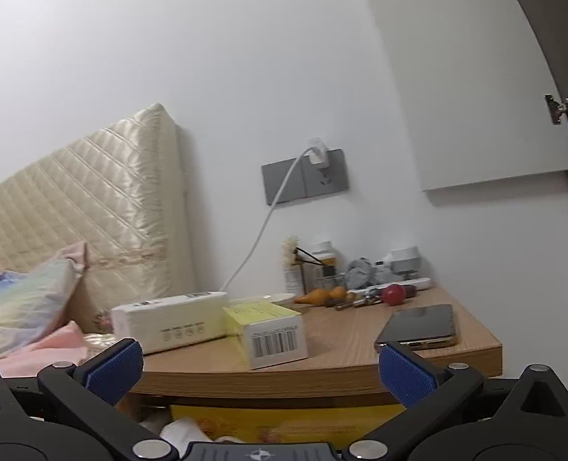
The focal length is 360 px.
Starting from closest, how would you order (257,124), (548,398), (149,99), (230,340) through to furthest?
1. (548,398)
2. (230,340)
3. (257,124)
4. (149,99)

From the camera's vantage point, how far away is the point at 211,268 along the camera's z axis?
809mm

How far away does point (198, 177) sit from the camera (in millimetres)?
823

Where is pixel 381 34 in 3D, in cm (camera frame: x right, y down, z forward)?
(21.2, -42.1, 69.0)

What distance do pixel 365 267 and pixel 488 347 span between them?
0.41m

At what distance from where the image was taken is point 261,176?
78.1cm

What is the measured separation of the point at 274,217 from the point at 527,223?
0.53 meters

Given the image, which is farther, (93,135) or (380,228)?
(93,135)

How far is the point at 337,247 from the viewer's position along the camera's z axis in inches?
28.79

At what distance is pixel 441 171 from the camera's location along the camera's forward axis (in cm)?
65.7

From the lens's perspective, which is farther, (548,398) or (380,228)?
(380,228)

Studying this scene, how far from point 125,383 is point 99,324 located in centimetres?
72.1

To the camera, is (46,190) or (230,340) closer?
(230,340)

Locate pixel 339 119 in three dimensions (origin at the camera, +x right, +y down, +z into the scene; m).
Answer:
(0.117, -0.229, 0.735)

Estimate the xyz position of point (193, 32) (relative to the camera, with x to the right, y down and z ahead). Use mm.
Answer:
(-224, -519, 840)

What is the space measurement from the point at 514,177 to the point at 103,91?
1.05 meters

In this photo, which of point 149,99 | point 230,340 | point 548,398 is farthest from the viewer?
point 149,99

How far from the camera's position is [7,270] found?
0.83m

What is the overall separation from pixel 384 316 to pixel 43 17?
1550mm

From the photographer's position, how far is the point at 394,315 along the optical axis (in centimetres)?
38.3

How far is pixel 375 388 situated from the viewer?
0.853 feet

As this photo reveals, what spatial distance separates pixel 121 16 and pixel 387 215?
3.146 ft

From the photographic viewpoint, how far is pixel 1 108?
1079 mm
